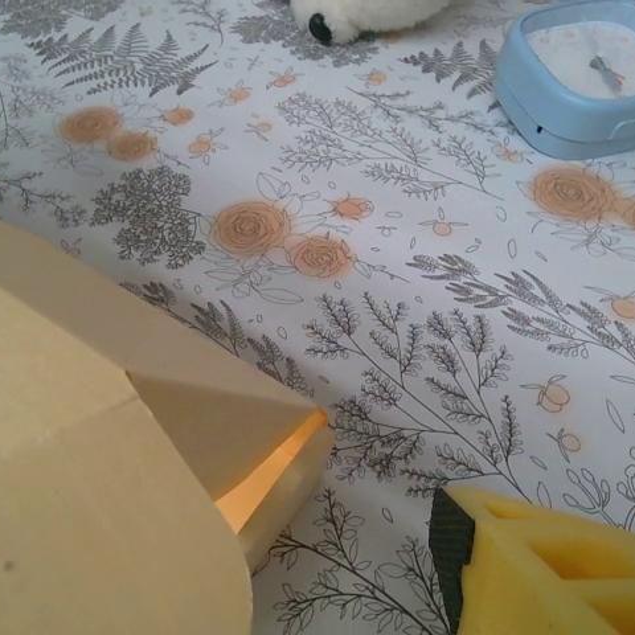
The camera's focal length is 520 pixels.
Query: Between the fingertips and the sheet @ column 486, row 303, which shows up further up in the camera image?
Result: The sheet @ column 486, row 303.
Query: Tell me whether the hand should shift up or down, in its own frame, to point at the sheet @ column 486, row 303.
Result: Down.
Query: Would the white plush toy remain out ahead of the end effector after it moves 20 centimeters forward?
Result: Yes.
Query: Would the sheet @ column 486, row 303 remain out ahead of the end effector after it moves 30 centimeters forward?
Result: No.
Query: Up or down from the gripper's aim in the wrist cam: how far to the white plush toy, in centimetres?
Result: 10.8 centimeters up.
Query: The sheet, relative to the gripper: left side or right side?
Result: Right.
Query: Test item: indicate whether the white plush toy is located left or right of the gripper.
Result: Right.
